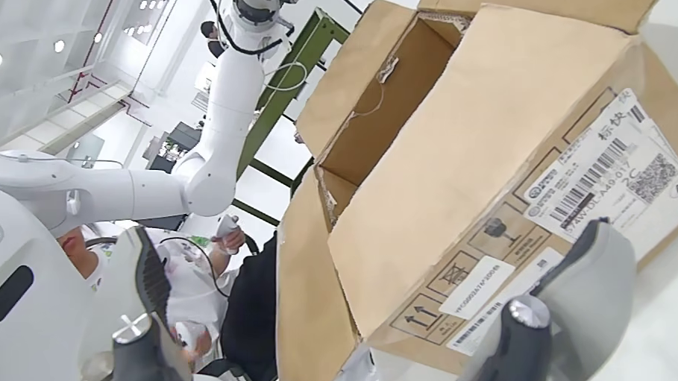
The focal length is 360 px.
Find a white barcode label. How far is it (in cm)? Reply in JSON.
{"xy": [621, 171], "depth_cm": 19.5}
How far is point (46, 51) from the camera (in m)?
5.063
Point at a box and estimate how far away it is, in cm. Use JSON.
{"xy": [469, 127], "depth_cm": 23.0}
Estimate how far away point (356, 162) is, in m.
0.499
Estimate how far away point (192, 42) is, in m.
5.824
